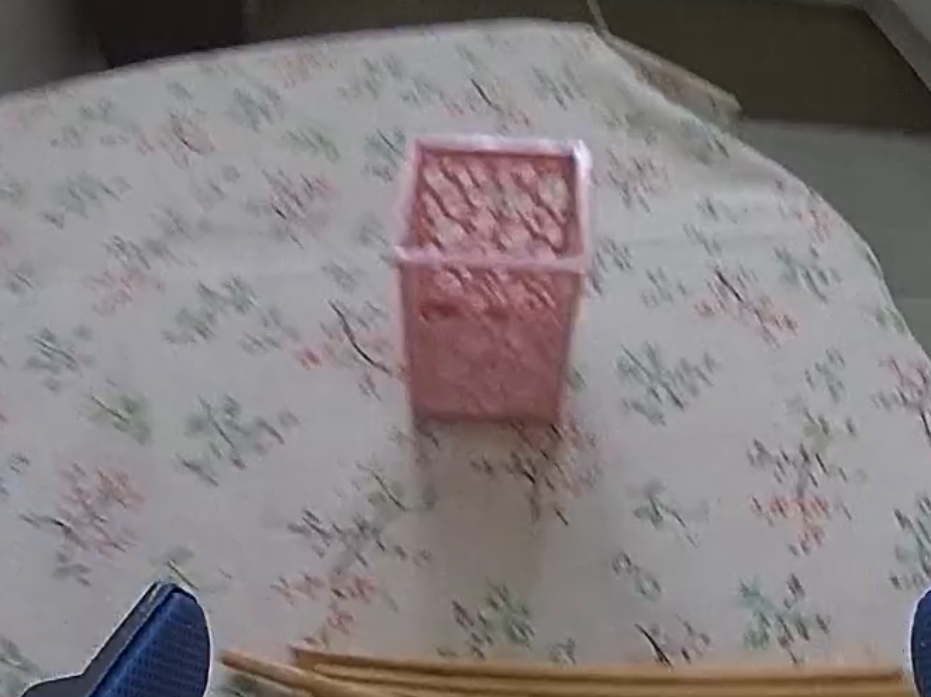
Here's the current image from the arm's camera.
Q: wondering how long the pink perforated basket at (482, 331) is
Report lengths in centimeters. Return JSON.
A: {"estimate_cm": 12.1}
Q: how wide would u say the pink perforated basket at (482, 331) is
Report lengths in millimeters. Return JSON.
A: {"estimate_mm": 69}
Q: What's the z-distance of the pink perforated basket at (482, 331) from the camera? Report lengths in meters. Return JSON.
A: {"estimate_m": 0.342}
